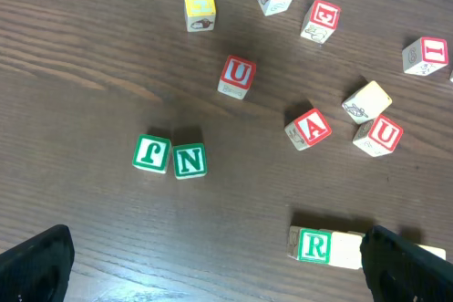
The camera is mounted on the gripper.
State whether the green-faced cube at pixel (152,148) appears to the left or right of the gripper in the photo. Left.
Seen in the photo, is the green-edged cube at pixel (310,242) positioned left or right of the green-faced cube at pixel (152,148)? Right.
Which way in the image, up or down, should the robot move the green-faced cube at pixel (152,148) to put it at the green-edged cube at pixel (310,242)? Down.
